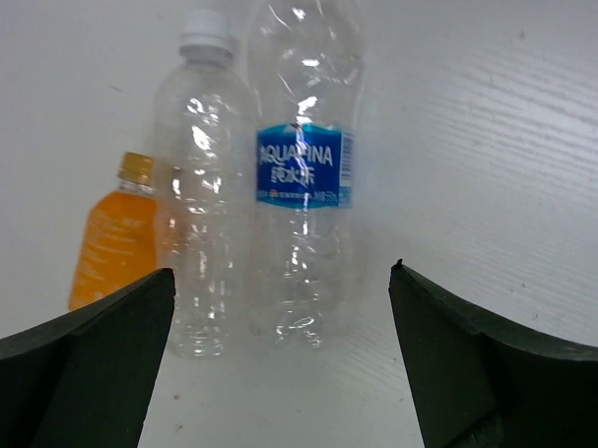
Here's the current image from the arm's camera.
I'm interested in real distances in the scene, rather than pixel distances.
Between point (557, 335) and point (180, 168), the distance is 0.246 m.
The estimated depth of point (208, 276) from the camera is 0.269 m.
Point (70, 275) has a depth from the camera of 0.341 m.
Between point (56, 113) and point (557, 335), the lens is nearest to point (557, 335).
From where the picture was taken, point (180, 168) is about 0.252 m away.
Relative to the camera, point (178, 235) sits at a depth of 0.261 m.
